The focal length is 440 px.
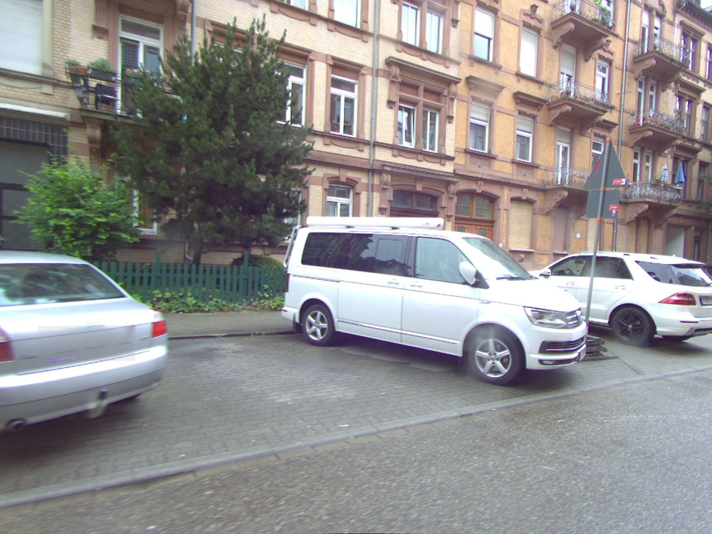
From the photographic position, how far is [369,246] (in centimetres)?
661

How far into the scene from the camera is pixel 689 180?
26636 millimetres

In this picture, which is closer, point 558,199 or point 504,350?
point 504,350

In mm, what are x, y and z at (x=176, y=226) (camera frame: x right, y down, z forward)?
(-4053, -873, 10015)

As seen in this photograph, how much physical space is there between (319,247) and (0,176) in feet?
29.4

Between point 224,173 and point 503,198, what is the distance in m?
13.1

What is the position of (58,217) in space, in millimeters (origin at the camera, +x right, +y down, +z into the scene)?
(-5778, -914, 8679)

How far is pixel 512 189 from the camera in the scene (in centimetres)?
1919

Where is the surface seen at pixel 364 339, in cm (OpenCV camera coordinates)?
(15, 122, 764)

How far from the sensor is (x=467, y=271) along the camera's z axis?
5.59 m

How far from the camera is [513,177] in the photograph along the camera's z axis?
62.6 ft

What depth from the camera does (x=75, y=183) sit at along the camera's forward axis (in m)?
9.06

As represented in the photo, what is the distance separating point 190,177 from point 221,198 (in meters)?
0.77

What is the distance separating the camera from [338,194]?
52.0 feet

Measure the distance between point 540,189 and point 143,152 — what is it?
16.9 m

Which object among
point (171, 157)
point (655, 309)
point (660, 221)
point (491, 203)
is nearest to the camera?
point (655, 309)

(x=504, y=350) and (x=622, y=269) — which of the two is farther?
(x=622, y=269)

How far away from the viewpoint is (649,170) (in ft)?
73.5

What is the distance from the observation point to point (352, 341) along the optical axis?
24.4ft

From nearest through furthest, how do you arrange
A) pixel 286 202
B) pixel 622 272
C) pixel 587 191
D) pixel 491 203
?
pixel 587 191 < pixel 622 272 < pixel 286 202 < pixel 491 203

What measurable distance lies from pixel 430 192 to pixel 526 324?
12.4 metres

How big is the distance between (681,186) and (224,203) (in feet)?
93.2

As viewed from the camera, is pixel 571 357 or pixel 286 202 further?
pixel 286 202
